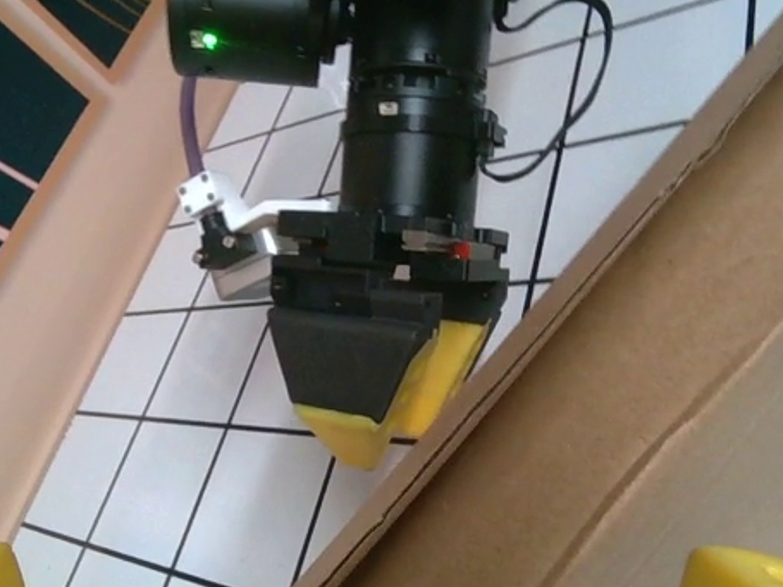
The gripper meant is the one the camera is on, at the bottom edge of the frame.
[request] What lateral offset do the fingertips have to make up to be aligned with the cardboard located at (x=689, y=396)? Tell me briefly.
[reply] That's 7.3 centimetres right.
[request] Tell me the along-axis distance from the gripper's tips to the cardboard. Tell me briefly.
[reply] Close to 5.5 centimetres.
